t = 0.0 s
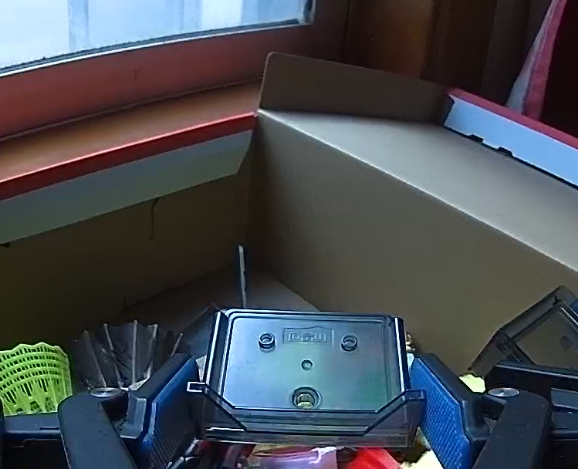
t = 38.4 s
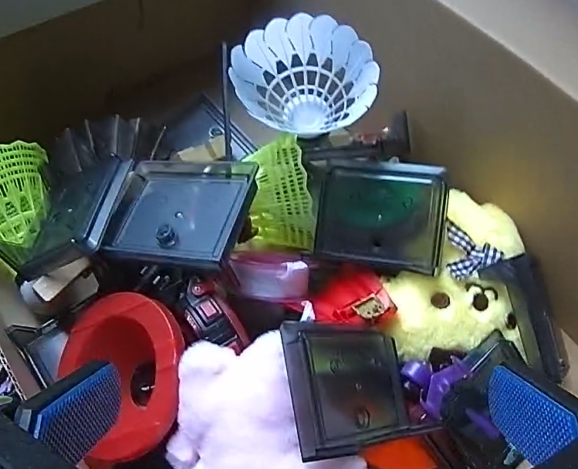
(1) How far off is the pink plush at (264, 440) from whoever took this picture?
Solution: 19cm
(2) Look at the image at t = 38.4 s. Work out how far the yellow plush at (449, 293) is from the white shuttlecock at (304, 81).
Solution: 13cm
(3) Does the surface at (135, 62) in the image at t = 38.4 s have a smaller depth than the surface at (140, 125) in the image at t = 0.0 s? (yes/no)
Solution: yes
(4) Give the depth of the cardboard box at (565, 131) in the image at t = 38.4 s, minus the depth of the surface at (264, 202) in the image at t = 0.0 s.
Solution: -17cm
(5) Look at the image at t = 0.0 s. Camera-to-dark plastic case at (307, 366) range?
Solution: 15cm
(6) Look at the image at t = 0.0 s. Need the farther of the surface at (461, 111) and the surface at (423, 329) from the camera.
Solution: the surface at (461, 111)
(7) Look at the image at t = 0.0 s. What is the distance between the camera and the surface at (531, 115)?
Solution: 52cm
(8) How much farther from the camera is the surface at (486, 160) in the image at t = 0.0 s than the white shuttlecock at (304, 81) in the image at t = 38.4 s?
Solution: 16cm
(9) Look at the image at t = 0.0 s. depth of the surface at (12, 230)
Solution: 29cm
